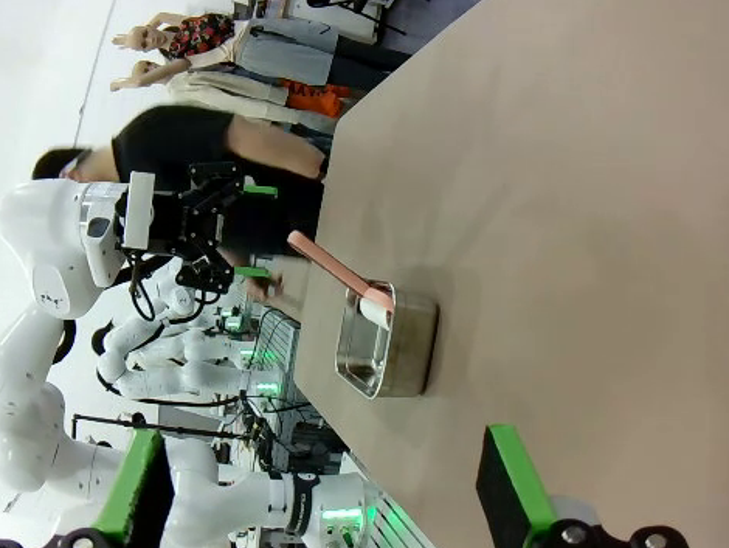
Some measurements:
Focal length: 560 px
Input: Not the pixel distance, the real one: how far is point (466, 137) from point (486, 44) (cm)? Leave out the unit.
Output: 11.0
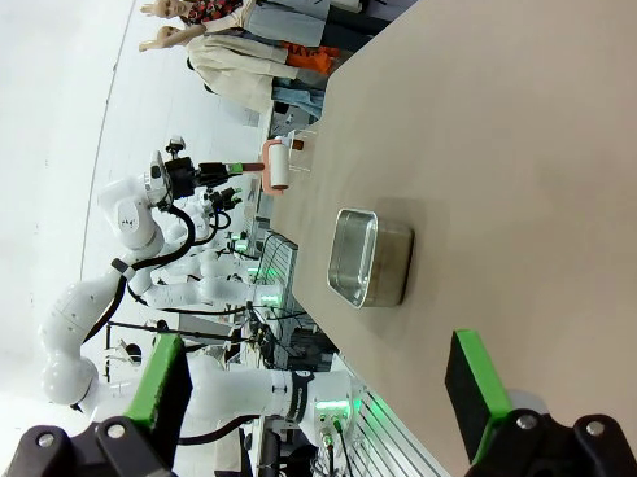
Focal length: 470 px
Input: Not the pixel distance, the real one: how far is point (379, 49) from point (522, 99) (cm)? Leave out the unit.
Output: 49.0
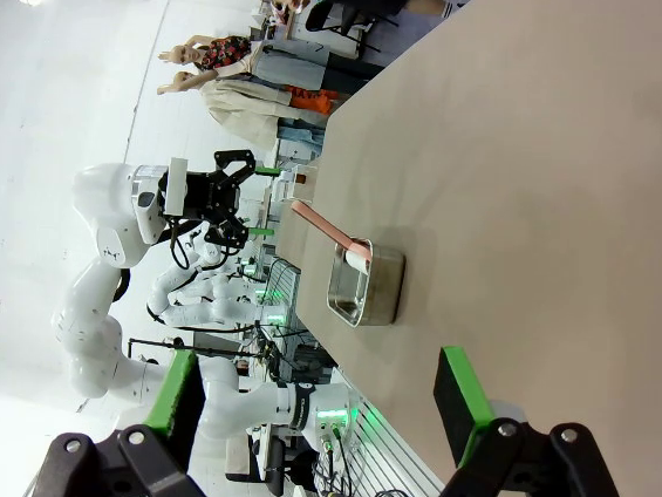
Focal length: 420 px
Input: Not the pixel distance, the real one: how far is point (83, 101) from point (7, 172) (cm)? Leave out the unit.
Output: 115.9
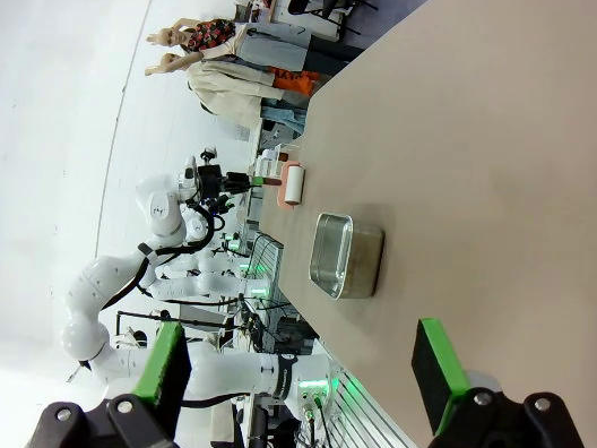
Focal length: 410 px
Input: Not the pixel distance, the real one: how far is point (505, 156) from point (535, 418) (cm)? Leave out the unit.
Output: 32.9
